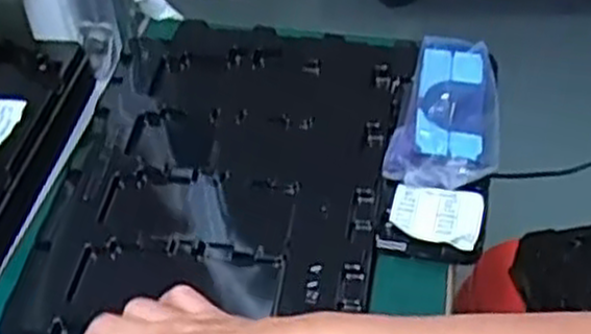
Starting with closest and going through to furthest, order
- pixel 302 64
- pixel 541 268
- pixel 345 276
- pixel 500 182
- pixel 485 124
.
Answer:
pixel 345 276, pixel 485 124, pixel 302 64, pixel 541 268, pixel 500 182

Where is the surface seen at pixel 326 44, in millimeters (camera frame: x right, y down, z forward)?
(27, -104, 703)

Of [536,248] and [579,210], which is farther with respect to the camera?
[579,210]

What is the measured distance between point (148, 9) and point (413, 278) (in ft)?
1.243

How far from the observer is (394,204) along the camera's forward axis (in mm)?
564

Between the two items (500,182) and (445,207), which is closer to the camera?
(445,207)

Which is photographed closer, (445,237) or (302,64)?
(445,237)

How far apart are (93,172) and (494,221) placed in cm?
62.8

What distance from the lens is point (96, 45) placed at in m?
0.727

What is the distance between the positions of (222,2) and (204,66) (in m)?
1.610

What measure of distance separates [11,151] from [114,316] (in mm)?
204

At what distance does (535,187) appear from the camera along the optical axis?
1010mm

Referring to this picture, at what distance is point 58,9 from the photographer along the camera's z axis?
70.7cm

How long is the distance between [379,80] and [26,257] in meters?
0.286

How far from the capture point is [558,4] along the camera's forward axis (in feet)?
6.561

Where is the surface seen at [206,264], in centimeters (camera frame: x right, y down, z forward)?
(-5.7, 6.3, 53.7)

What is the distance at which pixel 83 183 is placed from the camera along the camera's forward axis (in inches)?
22.79

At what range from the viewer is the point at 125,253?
1.786 ft

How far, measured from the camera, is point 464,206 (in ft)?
1.821

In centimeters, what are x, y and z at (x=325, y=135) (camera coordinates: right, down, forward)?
(2.3, -2.4, 61.9)

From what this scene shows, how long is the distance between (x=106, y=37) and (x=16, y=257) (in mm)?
243

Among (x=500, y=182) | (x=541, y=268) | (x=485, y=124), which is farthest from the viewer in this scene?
(x=500, y=182)

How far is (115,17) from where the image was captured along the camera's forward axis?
2.382 feet
